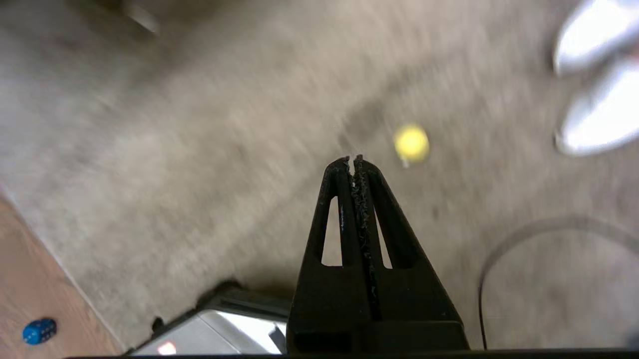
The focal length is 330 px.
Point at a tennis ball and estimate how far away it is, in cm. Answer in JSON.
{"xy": [411, 143], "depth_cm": 60.8}
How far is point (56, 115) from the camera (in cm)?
79.7
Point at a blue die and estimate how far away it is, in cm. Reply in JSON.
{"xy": [39, 331], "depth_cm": 83.0}
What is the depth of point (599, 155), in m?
0.601
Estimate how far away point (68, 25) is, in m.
0.765
